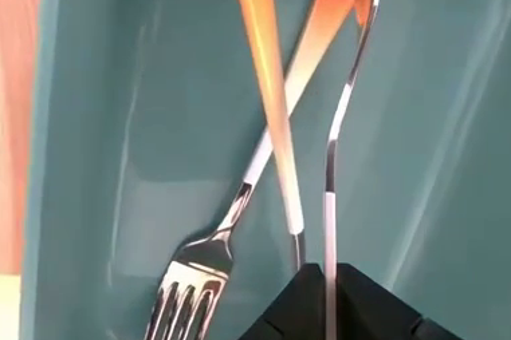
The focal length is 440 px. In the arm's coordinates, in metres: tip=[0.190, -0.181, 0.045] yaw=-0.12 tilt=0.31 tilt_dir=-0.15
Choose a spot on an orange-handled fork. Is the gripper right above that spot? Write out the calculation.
Orange-handled fork: at (266, 54)
Spot straight below the gripper: (282, 211)
Offset right in the picture ≈ -0.010 m
Offset up in the picture ≈ 0.052 m
Picture right, in the arm's axes = (cos(yaw), sin(yaw)) = (cos(-0.12), sin(-0.12)) = (0.993, -0.120)
Picture up, in the arm's axes = (-sin(yaw), cos(yaw)) = (0.120, 0.993)
Move = offset right × picture right + offset up × picture up = -0.010 × (0.993, -0.120) + 0.052 × (0.120, 0.993) = (-0.004, 0.053) m
Goal = tip + move = (0.190, -0.181) + (-0.004, 0.053) = (0.186, -0.128) m
Length of the move = √((-0.004)² + 0.053²) = 0.053 m
Lined up (within 0.02 m)? 0.053 ≥ 0.02, so no
